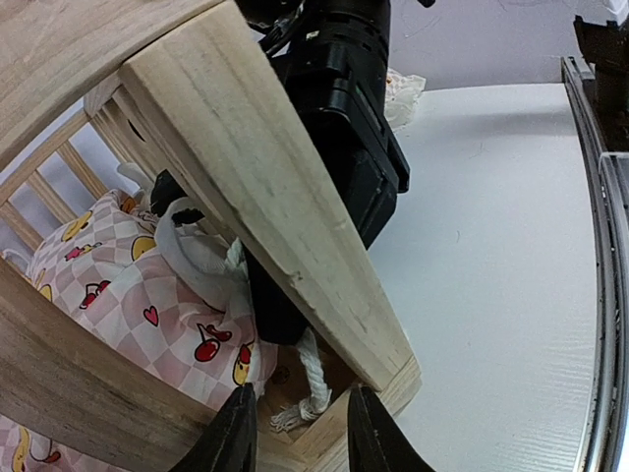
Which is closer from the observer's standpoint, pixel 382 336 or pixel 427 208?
pixel 382 336

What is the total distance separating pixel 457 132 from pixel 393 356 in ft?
1.43

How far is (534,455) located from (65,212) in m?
0.67

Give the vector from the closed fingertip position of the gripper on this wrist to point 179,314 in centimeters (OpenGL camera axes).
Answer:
(-5.7, 1.4, -5.0)

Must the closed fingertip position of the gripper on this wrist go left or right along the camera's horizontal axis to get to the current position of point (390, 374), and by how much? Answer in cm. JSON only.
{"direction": "right", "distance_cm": 3.8}

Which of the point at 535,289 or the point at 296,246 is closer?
the point at 296,246

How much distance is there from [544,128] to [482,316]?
12.43 inches

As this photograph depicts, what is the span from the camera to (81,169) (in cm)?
46.8

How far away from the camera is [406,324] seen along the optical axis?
287 millimetres

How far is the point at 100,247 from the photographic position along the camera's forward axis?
0.634 feet

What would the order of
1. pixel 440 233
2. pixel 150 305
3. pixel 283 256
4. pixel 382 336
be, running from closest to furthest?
pixel 283 256, pixel 382 336, pixel 150 305, pixel 440 233

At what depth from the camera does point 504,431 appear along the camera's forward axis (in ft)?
0.60

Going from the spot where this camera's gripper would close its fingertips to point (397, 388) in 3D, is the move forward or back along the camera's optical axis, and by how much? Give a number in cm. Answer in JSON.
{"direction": "forward", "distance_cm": 4.9}

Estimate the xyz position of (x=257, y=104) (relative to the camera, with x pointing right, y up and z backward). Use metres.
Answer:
(-0.010, 0.027, -0.069)

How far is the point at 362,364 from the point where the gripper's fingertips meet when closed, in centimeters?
3.4

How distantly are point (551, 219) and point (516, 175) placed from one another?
0.278ft

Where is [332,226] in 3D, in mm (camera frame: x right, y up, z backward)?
(7, 1, -89)

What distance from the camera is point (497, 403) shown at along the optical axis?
19.9 cm

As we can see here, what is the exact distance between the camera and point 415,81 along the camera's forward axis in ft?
1.98

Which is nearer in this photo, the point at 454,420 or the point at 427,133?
the point at 454,420

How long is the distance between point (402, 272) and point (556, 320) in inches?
6.36

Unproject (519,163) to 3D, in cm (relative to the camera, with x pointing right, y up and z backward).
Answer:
(27.0, 8.4, -35.8)

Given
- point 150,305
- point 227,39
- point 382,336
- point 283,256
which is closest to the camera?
point 227,39

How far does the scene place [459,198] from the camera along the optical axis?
0.37 metres

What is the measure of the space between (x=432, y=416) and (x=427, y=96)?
0.56 meters

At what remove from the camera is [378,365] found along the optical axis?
126 mm

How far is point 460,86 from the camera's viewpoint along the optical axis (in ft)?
1.94
